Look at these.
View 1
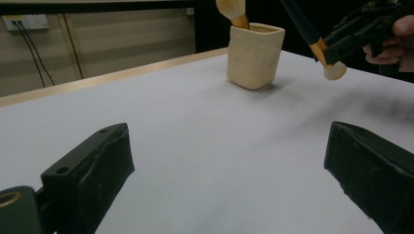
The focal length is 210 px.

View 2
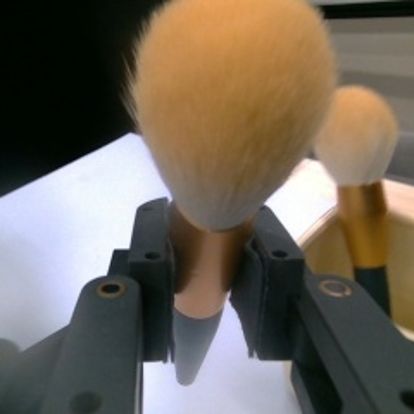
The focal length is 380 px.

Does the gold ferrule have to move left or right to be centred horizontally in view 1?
left

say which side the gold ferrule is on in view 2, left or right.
right

